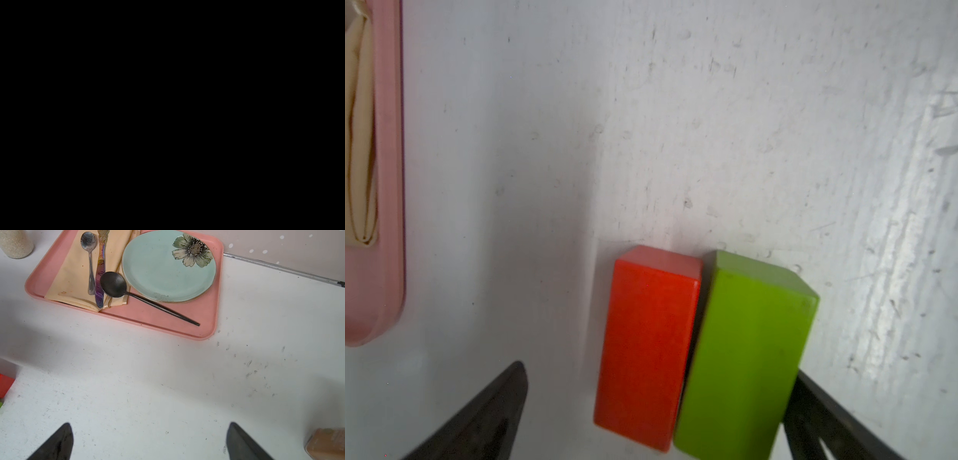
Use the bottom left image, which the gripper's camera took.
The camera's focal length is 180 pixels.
* **the orange-brown bottle seen at x=343, y=456 lateral offset from the fingertips:** 22.1 cm to the right
* **forward distance from fingertips along the approach axis to the orange-brown bottle seen at x=343, y=456:** 6.2 cm
